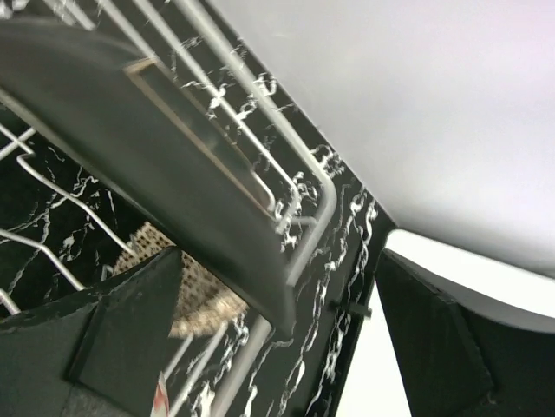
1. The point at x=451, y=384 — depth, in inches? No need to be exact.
3 in
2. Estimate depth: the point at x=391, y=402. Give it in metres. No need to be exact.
0.41 m
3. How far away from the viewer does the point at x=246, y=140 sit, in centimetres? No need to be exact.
38 cm
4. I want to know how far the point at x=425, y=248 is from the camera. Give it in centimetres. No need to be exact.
50 cm
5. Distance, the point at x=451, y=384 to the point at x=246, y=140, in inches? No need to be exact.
13 in
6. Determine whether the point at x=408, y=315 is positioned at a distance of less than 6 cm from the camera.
No
